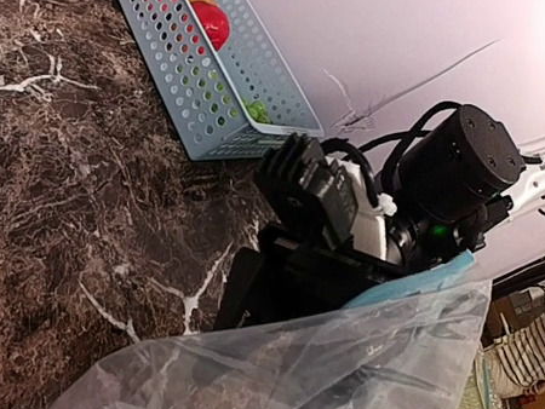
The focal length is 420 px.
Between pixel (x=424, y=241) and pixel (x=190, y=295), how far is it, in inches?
7.2 inches.
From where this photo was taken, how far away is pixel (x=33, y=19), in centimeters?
30.2 centimeters.
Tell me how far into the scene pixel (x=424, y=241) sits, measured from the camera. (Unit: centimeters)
26.5 centimeters.
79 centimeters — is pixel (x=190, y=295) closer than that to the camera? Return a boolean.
True
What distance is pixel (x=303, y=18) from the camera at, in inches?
26.6 inches.
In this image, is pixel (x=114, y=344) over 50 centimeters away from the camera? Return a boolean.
False
